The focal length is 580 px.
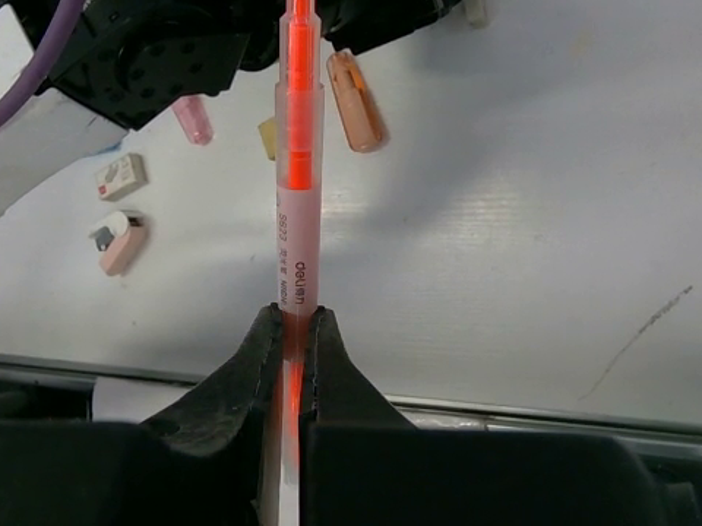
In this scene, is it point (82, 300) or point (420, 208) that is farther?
point (82, 300)

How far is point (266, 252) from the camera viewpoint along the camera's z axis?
1.648 ft

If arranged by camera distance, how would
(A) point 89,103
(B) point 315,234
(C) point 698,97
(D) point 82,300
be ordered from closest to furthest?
(B) point 315,234, (A) point 89,103, (C) point 698,97, (D) point 82,300

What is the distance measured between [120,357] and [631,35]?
1.744 feet

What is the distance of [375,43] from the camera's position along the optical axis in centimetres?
36.6

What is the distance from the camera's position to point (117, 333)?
1.924 feet

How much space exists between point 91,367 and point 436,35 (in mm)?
480

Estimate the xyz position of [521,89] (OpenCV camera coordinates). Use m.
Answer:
(0.119, -0.122, 0.405)

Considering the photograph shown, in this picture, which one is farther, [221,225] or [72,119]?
[221,225]

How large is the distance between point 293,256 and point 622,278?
32.0 centimetres

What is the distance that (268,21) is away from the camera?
0.860 feet

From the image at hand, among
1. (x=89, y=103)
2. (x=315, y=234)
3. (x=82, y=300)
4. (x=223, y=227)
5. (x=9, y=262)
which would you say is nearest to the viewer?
(x=315, y=234)

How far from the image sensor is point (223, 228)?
1.714 feet

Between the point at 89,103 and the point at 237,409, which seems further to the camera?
the point at 89,103

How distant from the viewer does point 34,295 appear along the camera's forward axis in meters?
0.645

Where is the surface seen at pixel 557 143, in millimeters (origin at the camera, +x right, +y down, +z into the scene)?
(141, -82, 396)

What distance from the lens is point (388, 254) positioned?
17.82 inches

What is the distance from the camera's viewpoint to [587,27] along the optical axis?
1.263 ft

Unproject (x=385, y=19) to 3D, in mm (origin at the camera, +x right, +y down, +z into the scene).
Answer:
(21, -150, 350)

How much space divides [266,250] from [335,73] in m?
0.161

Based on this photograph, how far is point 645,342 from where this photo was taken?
378 mm

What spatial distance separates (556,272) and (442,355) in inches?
4.05

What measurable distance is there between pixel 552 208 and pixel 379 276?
13.8 cm
